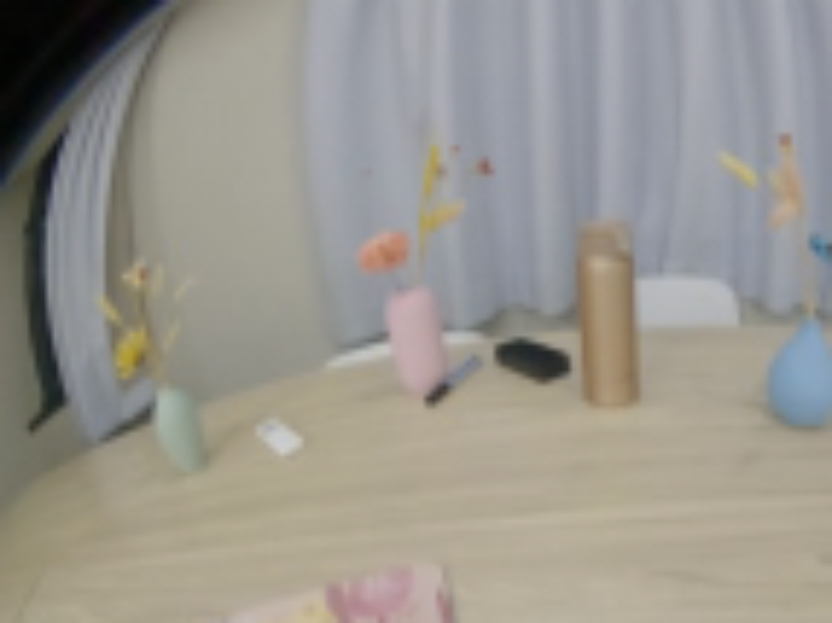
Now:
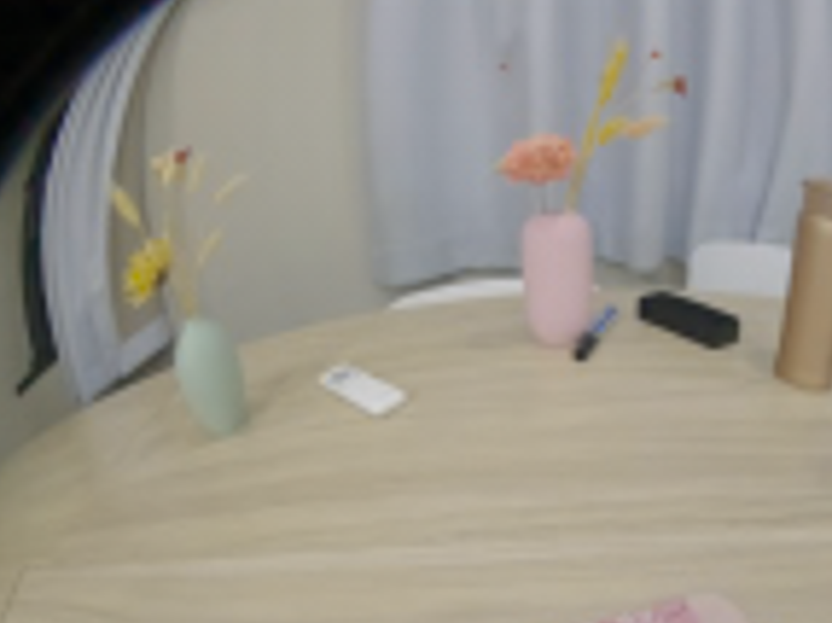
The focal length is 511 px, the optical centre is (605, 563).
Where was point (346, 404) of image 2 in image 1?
[266, 449]
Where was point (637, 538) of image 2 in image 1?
[402, 529]
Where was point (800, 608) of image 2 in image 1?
[492, 571]
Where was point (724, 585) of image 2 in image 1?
[444, 557]
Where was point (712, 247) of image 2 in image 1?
hidden
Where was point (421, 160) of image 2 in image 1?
[359, 230]
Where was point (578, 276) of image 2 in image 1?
[427, 338]
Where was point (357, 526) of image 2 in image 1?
[251, 530]
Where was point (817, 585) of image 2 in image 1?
[516, 555]
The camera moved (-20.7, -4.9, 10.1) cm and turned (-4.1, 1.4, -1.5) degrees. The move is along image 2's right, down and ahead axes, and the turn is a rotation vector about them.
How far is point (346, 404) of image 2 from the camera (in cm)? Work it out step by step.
Same point in image 1: (266, 449)
Lens distortion: too large to triangulate
Estimated depth ≈ 43.9 cm
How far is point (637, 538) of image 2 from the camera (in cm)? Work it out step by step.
Same point in image 1: (402, 529)
Lens distortion: too large to triangulate
Estimated depth ≈ 31.5 cm
